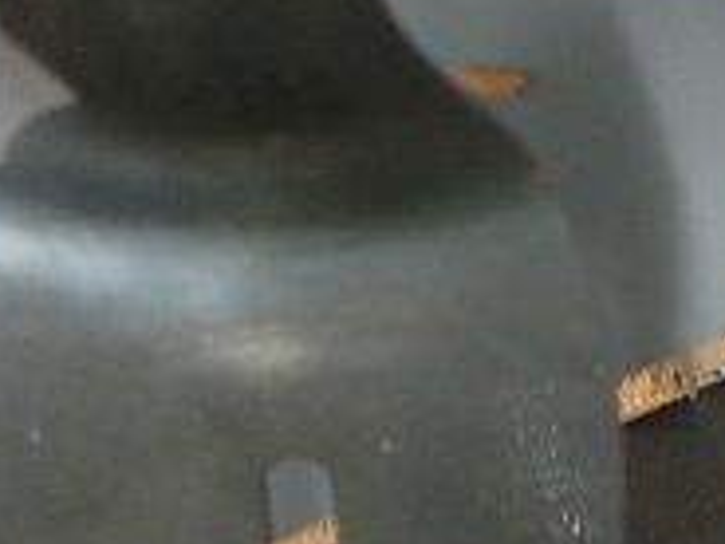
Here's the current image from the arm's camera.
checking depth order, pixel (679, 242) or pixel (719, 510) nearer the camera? pixel (679, 242)
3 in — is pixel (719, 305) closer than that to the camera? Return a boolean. false
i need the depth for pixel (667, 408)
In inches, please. 14.0
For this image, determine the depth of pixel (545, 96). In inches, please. 4.3
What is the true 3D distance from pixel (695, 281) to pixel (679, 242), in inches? 0.2
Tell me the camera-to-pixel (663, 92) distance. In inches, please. 4.3
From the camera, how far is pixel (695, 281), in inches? 4.6
